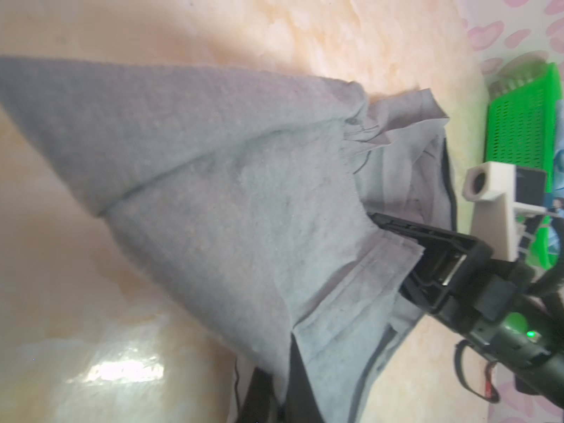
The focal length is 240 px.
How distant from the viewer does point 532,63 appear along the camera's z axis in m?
0.501

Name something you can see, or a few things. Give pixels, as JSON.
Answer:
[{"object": "grey cloth", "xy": [222, 183]}]

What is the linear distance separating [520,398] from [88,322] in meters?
0.883

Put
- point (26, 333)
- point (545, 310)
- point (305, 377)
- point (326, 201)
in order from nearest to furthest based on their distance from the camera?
point (305, 377) < point (26, 333) < point (326, 201) < point (545, 310)

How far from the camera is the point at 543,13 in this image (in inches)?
16.72

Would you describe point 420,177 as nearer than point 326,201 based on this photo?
No

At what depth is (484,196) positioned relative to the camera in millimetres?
213

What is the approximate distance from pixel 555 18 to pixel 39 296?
2.484 feet

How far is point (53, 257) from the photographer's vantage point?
4.01 inches

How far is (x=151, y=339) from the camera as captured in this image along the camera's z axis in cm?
12.6

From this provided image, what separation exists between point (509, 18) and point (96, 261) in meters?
0.701

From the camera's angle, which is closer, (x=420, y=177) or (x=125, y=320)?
(x=125, y=320)

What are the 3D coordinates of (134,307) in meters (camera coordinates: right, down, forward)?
(-0.076, 0.046, 0.121)

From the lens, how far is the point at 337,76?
21.7cm

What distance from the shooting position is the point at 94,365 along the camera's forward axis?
11.1 cm

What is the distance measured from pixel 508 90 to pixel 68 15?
2.614 feet

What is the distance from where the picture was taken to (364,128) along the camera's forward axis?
0.214 m

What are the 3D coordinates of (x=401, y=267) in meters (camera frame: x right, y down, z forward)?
(0.092, 0.041, 0.185)
